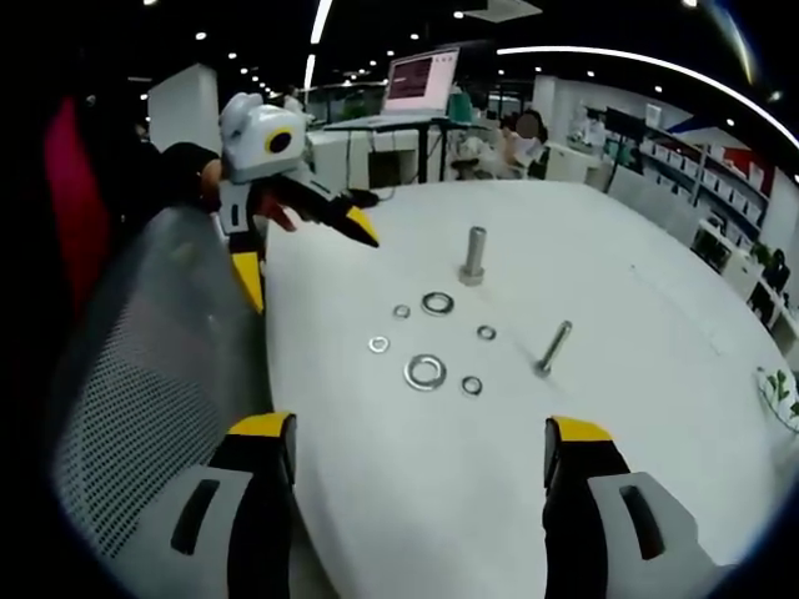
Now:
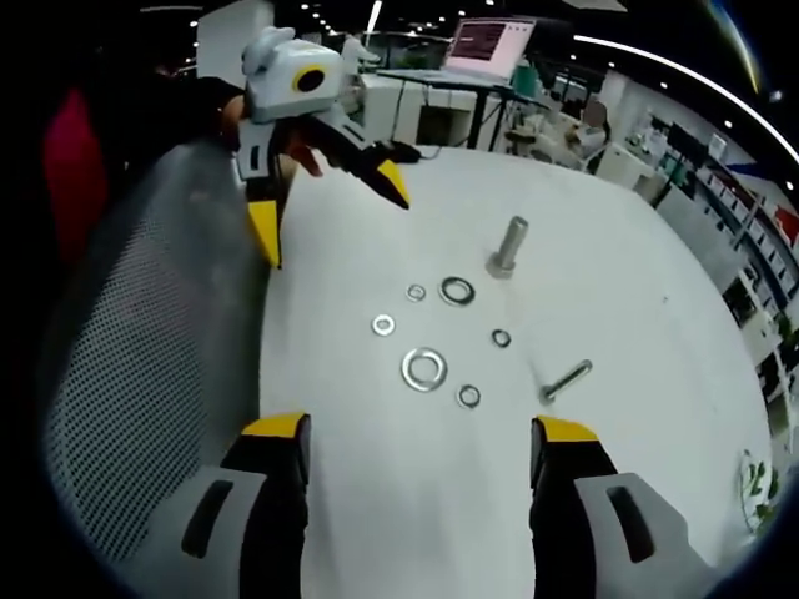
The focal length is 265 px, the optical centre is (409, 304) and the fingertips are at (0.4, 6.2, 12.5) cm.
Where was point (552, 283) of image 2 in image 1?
[521, 278]
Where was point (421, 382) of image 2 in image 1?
[424, 383]
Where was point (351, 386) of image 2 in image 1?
[361, 399]
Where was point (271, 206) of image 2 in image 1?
[253, 257]
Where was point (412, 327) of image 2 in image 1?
[405, 340]
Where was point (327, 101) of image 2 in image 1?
[295, 160]
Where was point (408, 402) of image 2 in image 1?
[416, 401]
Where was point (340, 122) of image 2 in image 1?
[307, 179]
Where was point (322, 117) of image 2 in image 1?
[292, 176]
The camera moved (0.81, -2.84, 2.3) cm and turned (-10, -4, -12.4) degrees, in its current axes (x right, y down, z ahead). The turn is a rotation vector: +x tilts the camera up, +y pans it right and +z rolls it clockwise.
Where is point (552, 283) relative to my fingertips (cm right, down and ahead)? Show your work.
Same point in image 1: (521, 278)
Lens distortion: too large to triangulate
Depth ≈ 27.9 cm
Right of the camera ≈ 16.8 cm
Down from the camera ≈ -2.5 cm
Offset = (right, down, depth) − fingertips = (16.8, -2.5, 27.9) − (0.4, 6.2, 12.5) = (16.4, -8.7, 15.4) cm
If I closed now, would that point be between the fingertips? no
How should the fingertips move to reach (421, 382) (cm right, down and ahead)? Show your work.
Same point in image 1: (424, 383)
Lens distortion: small
Without the rotation = (424, 383) rotated by (10, 4, 12.4) degrees = (430, 338)
Disparity in y = 338 − 382 = -44 px
Pixels from centre = 338 − 304 = 34 px
Depth = (focal length × move down − pixels from centre × move ahead) ÷ disparity = (265 × (-2.84) − 34 × 2.3) ÷ (-44) = (-752.6 − 78.2) ÷ (-44) = -830.8 ÷ (-44) = 18.9 cm
Right of the camera = (x − centre x) × depth ÷ focal length = (421 − 409) × 18.9 ÷ 265 = 0.9 cm
Down from the camera = (y − centre y) × depth ÷ focal length = (382 − 304) × 18.9 ÷ 265 = 5.6 cm
Offset = (right, down, depth) − fingertips = (0.9, 5.6, 18.9) − (0.4, 6.2, 12.5) = (0.5, -0.6, 6.4) cm
If I closed now, would that point be between the fingertips? no
